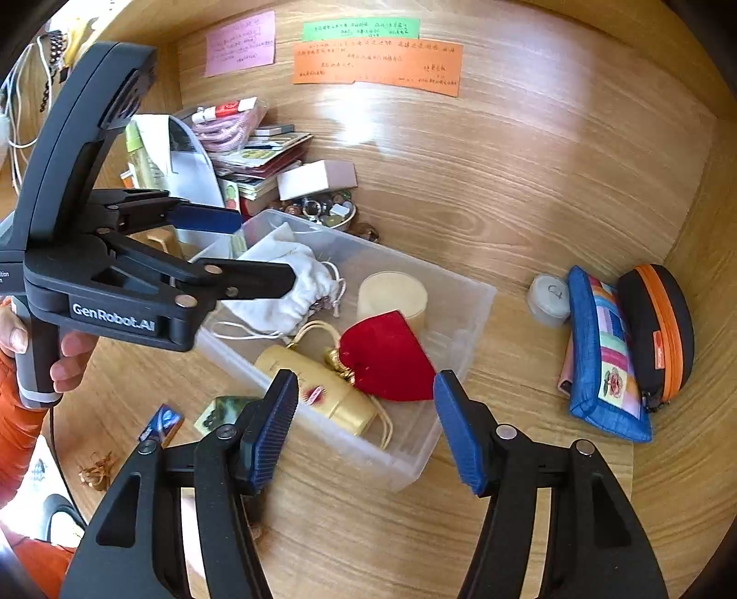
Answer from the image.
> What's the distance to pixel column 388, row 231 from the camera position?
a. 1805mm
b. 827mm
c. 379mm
c.
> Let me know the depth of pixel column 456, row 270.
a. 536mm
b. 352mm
b.
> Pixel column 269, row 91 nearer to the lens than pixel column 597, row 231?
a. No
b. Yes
a.
